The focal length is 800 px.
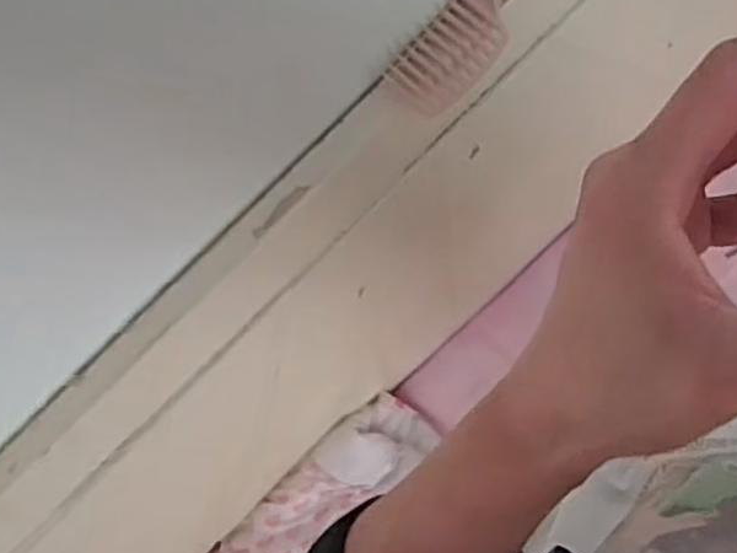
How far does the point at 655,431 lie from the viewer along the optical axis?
0.678ft

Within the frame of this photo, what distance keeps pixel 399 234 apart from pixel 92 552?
547 mm

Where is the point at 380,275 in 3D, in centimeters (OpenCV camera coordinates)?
(2.1, -0.1, 96.9)

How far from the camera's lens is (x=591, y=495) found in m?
0.385

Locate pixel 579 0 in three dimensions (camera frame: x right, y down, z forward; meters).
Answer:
(0.225, -0.295, 0.835)

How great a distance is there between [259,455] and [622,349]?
0.912 meters

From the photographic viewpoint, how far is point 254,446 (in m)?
1.064

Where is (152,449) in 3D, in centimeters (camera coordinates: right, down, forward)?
(-23.4, 20.0, 101.5)

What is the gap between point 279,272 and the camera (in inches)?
35.75

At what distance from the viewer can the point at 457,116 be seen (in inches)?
34.11

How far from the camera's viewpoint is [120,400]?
0.915 metres

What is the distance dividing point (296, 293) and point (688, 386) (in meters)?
0.760

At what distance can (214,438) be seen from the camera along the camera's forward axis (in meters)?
1.029

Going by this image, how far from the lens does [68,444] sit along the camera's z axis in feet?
3.066

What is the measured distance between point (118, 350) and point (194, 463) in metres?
0.199

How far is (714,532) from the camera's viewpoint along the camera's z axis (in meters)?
0.290

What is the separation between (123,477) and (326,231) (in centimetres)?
39.1
